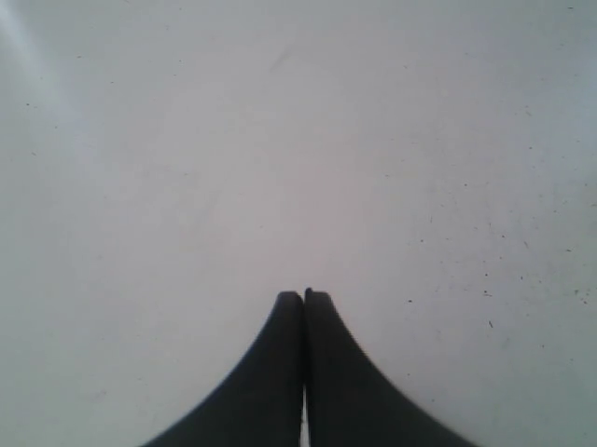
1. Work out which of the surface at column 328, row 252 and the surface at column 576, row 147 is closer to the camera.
The surface at column 328, row 252.
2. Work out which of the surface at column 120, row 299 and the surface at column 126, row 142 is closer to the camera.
The surface at column 120, row 299.
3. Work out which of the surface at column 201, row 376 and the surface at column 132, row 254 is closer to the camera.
The surface at column 201, row 376.
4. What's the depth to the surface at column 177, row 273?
10.4 inches.
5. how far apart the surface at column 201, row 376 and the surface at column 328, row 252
3.8 inches.
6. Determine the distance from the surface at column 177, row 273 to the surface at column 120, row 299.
1.3 inches.
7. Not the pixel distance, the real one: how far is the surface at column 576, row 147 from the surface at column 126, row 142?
12.5 inches.
